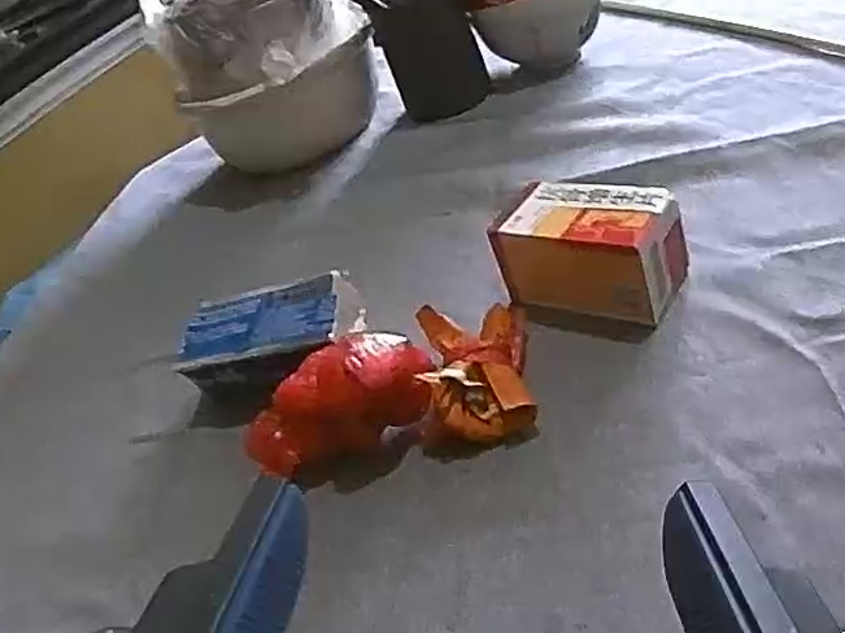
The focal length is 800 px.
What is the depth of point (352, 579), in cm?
30.3
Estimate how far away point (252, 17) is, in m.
0.566
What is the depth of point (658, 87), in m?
0.569
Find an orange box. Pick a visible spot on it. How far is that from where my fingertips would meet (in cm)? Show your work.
Where the fingertips would meet: pixel (483, 504), depth ≈ 12.9 cm
Orange box: pixel (596, 249), depth ≈ 35.6 cm
Forward = object depth − fingertip depth = 35.6 − 12.9 = 22.7 cm
Right of the fingertips ≈ 5.2 cm
Down from the fingertips ≈ -5.2 cm
Total distance = √(forward² + right² + down²) = √(22.7² + 5.2² + (-5.2)²) = 23.9 cm
